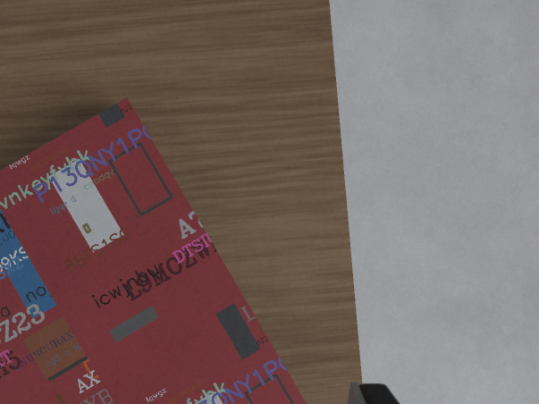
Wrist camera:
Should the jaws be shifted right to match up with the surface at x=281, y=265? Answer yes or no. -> yes
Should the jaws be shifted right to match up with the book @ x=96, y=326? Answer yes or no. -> no
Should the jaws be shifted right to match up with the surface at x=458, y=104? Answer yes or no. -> yes
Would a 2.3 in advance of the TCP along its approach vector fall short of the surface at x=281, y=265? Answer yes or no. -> yes
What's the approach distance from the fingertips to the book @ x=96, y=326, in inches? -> 3.4
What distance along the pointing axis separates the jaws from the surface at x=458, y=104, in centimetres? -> 15.3
